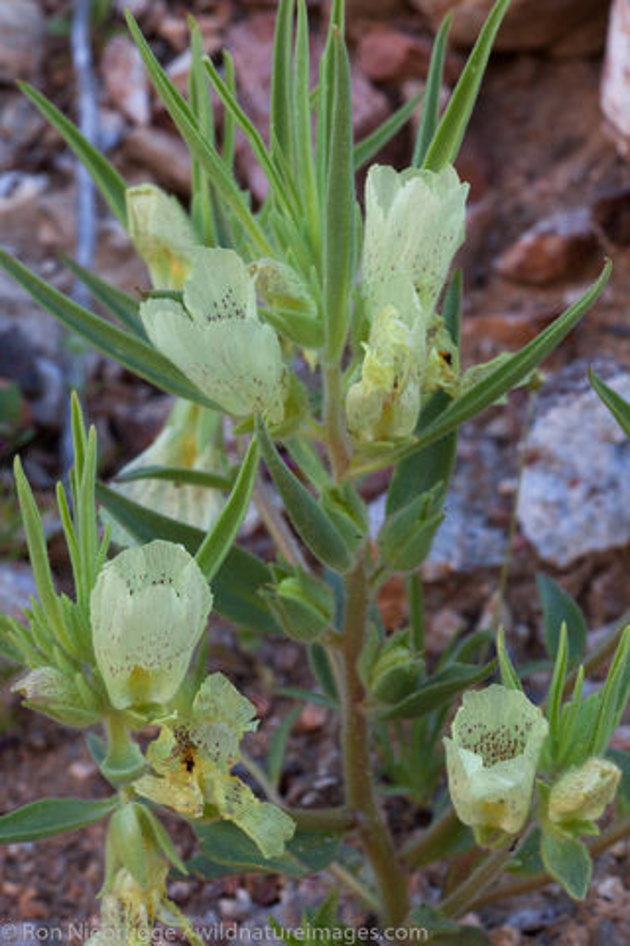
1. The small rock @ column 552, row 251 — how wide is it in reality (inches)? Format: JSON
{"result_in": 0.7}
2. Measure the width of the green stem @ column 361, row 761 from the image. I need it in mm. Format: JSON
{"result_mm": 5}
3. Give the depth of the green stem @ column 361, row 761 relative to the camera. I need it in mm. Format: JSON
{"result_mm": 353}
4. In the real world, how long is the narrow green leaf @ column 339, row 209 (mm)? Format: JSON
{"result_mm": 55}
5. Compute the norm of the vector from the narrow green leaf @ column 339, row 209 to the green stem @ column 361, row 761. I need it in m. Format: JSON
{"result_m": 0.119}
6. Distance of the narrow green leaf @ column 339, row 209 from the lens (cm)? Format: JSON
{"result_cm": 29.3}
